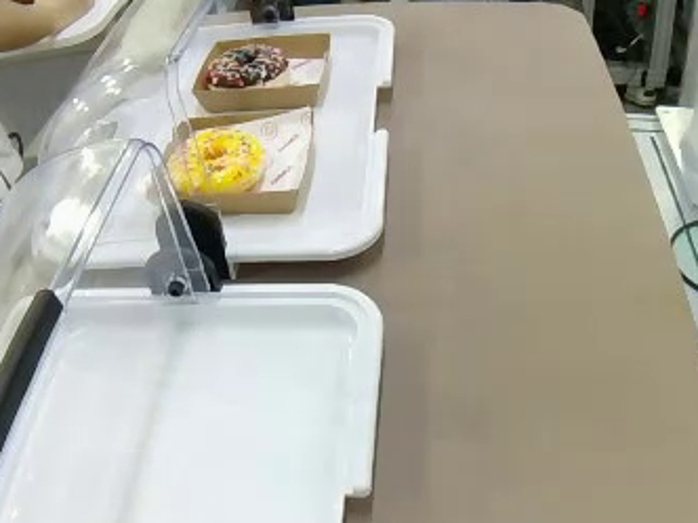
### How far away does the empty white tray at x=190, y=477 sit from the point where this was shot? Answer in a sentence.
The empty white tray at x=190, y=477 is at a depth of 47.8cm.

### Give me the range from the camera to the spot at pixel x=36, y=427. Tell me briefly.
The spot at pixel x=36, y=427 is at a depth of 52.5cm.

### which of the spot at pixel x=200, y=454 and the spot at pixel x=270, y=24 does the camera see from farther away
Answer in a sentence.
Of the spot at pixel x=200, y=454 and the spot at pixel x=270, y=24, the more remote from the camera is the spot at pixel x=270, y=24.

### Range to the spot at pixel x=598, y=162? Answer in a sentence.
The range from the camera to the spot at pixel x=598, y=162 is 71.6cm.

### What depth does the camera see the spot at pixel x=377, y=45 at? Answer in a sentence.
The spot at pixel x=377, y=45 lies at roughly 89.4cm from the camera.

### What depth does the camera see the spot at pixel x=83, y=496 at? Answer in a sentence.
Measured from the camera, the spot at pixel x=83, y=496 is 47.5cm away.

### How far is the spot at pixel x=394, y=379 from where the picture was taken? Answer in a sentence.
In this image, the depth of the spot at pixel x=394, y=379 is roughly 53.8cm.

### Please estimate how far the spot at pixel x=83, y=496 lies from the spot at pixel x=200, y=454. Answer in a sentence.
As the crow flies, the spot at pixel x=83, y=496 to the spot at pixel x=200, y=454 is 8.7cm.

